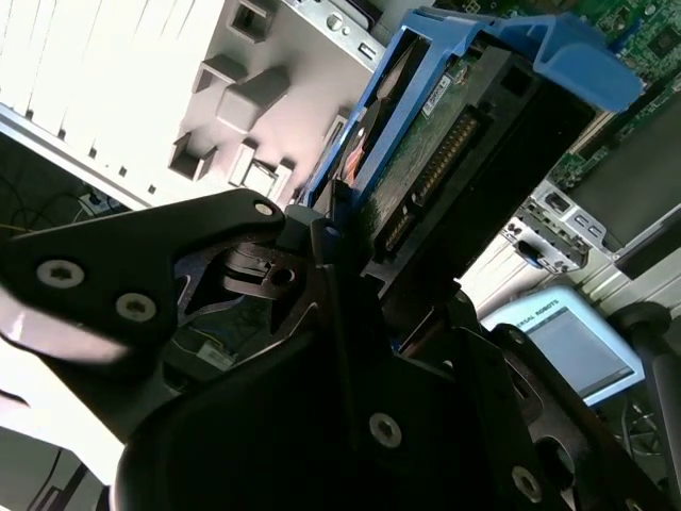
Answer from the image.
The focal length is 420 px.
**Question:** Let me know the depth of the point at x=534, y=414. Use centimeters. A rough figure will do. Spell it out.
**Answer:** eleven centimetres

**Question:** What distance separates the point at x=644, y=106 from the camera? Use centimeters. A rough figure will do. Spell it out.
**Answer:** forty-one centimetres

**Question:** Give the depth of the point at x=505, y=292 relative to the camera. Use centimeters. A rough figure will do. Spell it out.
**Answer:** fifty-six centimetres

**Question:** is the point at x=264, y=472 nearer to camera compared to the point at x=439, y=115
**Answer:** yep

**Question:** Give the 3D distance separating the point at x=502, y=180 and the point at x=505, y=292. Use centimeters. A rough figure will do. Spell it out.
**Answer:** fifty centimetres

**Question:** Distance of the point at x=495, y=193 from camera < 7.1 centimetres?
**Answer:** nope

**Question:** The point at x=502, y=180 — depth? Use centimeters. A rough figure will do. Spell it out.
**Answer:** ten centimetres

